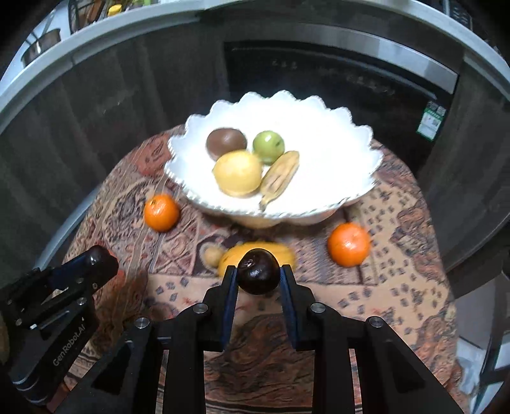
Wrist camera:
which is nearer, the yellow mango or the lemon -> yellow mango
which is nearer, the small banana or the white scalloped bowl -> small banana
which is nearer, the brown fruit seen at x=226, y=143 or the small tan fruit seen at x=213, y=255 -> small tan fruit
How wide does the small banana measure? Give it in inches. Just the number. -> 1.2
At what distance from the camera does the green apple appear? Give it in inches. Just the number. -> 10.2
Measure the straight-line distance from the brown fruit seen at x=226, y=143 to the white scalloped bowl seen at x=335, y=140. Give it in inches. Just the number. -> 6.7
